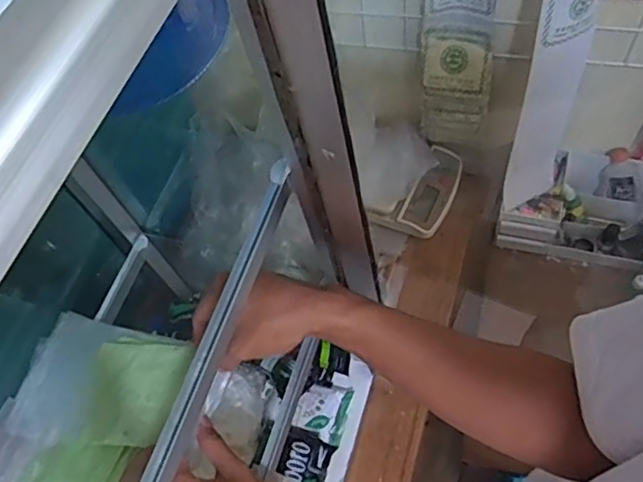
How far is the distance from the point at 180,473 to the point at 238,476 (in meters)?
0.048

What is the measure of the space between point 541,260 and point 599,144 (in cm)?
19.8

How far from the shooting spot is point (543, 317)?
0.911 metres

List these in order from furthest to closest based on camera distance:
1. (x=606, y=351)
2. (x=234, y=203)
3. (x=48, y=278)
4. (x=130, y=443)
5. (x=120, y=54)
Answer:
1. (x=234, y=203)
2. (x=48, y=278)
3. (x=130, y=443)
4. (x=606, y=351)
5. (x=120, y=54)

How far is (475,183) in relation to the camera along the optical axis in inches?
37.27

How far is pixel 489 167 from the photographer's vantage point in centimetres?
94.7

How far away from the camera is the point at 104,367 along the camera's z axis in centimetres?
57.6

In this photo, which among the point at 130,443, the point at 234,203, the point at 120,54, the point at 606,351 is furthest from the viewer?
the point at 234,203

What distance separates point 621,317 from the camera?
1.334 ft

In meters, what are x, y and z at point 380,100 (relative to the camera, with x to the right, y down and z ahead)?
(0.088, -0.211, 0.886)

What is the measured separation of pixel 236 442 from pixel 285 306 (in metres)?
0.267

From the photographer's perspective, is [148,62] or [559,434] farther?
[148,62]

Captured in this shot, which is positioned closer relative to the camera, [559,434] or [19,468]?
[559,434]

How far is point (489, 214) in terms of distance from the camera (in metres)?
0.957

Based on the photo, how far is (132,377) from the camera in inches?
22.13

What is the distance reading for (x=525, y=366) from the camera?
0.460 meters

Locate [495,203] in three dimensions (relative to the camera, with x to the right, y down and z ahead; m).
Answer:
(0.283, -0.060, 0.960)

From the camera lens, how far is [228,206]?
0.852 metres

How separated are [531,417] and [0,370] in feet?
1.690

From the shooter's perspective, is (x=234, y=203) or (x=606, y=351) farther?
(x=234, y=203)

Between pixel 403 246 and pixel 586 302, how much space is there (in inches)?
11.68

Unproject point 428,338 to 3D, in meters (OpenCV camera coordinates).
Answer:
(0.086, 0.079, 0.476)

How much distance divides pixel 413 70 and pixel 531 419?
527 millimetres
